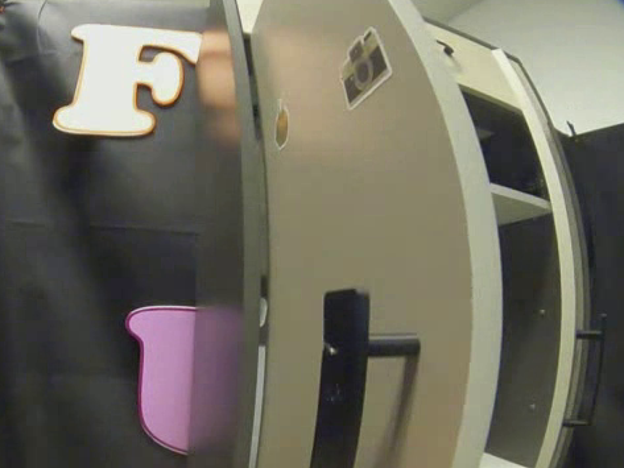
Estimate the distance between the camera and the spot at pixel x=193, y=257. Reply in plain English.
=> The depth is 0.669 m.
Estimate the true distance between the spot at pixel x=281, y=161 and the spot at pixel x=144, y=8. Reply in plain English.
=> I get 0.683 m.
So how far away from us is the spot at pixel x=202, y=99 in this picture? Reply in plain English.
=> 0.632 m or so.
I'd like the distance from the camera to the spot at pixel x=44, y=405. Reply in plain English.
=> Depth: 0.510 m.
How far from the camera would you say the spot at pixel x=144, y=8 is? Reply in plain English.
=> I'd estimate 0.740 m.
Estimate the distance between the camera and the spot at pixel x=281, y=161. Reply in plain English.
=> About 0.346 m from the camera.
Tell me the distance from the viewpoint to the spot at pixel x=132, y=181. Reply in plain English.
=> Roughly 0.646 m from the viewpoint.
How far into the scene is the spot at pixel x=329, y=272, counting from the camera? Reply in plain English.
=> It's roughly 0.259 m from the lens.
